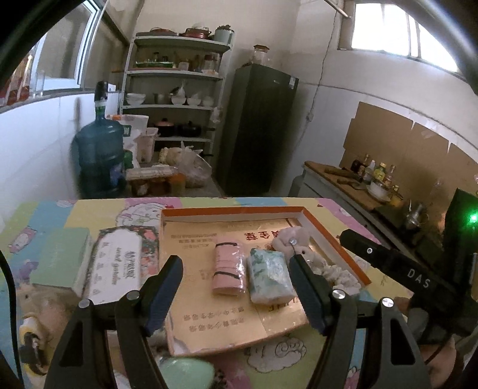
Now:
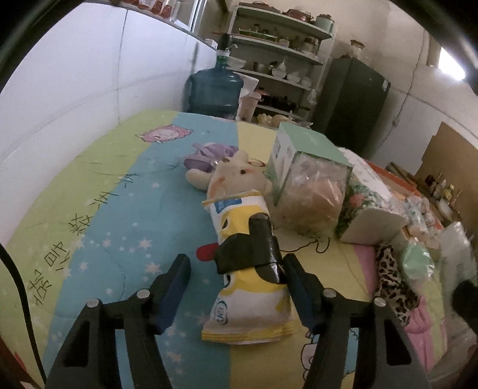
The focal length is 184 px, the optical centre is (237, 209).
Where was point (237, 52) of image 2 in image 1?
[138, 87]
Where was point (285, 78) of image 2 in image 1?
[185, 103]
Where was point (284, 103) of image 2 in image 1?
[189, 129]
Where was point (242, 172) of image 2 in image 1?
[26, 298]
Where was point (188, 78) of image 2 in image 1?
[73, 140]
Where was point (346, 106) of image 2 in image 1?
[252, 115]
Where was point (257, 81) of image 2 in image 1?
[147, 118]
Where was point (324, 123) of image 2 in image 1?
[232, 139]
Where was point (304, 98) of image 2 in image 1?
[209, 118]
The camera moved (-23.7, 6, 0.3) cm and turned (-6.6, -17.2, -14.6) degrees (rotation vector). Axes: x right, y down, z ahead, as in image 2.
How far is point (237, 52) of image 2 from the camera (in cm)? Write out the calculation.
Same point in image 1: (138, 87)
Lens distortion: too large to triangulate
Depth by eye ~ 144.9 cm
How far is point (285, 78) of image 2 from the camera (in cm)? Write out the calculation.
Same point in image 1: (185, 103)
Lens distortion: too large to triangulate
Depth by eye ~ 145.8 cm
